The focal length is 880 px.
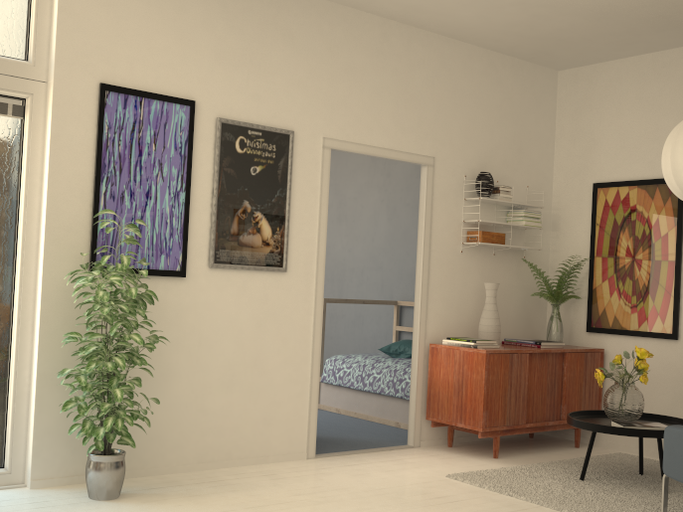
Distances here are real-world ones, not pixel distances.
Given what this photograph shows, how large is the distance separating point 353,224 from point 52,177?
4.70 m

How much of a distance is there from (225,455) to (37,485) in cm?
107

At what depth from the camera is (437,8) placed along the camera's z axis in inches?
221

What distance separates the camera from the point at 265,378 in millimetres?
5368

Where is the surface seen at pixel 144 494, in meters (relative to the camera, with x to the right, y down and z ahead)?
(-0.99, 1.21, 4.51)

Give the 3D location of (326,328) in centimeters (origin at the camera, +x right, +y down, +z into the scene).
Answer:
(-15, 76, 930)

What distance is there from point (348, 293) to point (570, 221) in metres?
2.90

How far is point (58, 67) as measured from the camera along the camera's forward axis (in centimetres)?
462

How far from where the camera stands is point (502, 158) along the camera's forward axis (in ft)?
21.6

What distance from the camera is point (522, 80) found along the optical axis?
6.72 metres

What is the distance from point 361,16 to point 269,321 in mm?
2082

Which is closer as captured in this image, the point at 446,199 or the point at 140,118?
the point at 140,118

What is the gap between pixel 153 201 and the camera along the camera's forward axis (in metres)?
4.92

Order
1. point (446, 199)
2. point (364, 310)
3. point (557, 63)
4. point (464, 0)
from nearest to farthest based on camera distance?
1. point (464, 0)
2. point (446, 199)
3. point (557, 63)
4. point (364, 310)

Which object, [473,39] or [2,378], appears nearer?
[2,378]

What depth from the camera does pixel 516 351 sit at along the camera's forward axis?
19.2 ft

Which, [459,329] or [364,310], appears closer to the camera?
[459,329]

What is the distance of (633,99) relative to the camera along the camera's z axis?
251 inches

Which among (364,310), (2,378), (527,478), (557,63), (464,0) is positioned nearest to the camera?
(2,378)

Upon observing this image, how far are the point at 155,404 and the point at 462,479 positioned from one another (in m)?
1.80

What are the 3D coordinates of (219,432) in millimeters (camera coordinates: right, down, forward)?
(-709, 1031, 5179)

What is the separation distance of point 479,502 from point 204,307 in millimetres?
1890

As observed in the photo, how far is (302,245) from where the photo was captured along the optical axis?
5521 millimetres
